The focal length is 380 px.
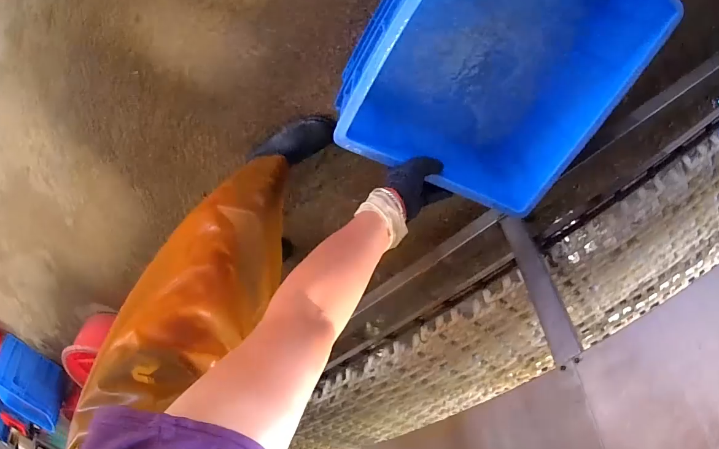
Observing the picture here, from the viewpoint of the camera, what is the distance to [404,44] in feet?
1.936

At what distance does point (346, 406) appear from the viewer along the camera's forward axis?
127.4cm

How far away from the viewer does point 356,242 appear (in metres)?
0.412

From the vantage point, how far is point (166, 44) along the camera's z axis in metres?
0.737

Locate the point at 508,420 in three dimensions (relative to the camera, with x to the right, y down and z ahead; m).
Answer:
(0.241, 0.329, 0.534)

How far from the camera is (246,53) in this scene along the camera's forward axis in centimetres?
76.5

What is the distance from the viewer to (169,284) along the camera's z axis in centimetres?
48.1

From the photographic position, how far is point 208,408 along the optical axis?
0.623 ft

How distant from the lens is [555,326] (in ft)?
1.910

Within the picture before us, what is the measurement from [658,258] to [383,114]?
2.793ft

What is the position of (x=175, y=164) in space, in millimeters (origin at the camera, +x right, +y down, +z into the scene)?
(-515, -171, 954)

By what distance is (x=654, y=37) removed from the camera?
1.264 feet

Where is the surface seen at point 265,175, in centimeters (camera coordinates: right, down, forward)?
(-18.3, -9.4, 70.9)
